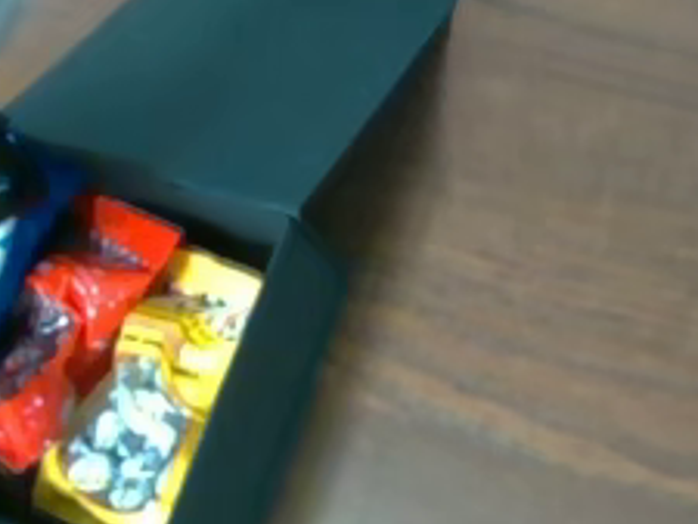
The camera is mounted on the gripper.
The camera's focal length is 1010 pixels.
<question>Say which is more distant from the camera: the surface at (547, 91) or the surface at (35, 63).
A. the surface at (547, 91)
B. the surface at (35, 63)</question>
<answer>B</answer>
<question>how far away is the surface at (308, 423) from the camera in this shot
A. 0.52 metres
B. 0.81 metres
C. 1.28 metres</question>
<answer>A</answer>
<question>Give the 3D distance separating the surface at (277, 1) and the surface at (547, 91).
A. 0.17 metres
B. 0.06 metres
C. 0.10 metres</question>
<answer>A</answer>
<question>Estimate how far the surface at (637, 20) lies from the surface at (141, 237) in the physical scene.
A. 0.18 metres
B. 0.46 metres
C. 0.29 metres
D. 0.11 metres</question>
<answer>C</answer>
<question>How long would a straight line from the surface at (119, 199) to the surface at (35, 63) be?
A. 0.18 metres
B. 0.10 metres</question>
<answer>A</answer>
<question>Estimate depth: the surface at (119, 199).
A. 0.26 metres
B. 0.12 metres
C. 0.54 metres</question>
<answer>C</answer>
<question>How far is the surface at (141, 237) from where the picture was taken?
A. 0.36 metres
B. 0.52 metres</question>
<answer>B</answer>
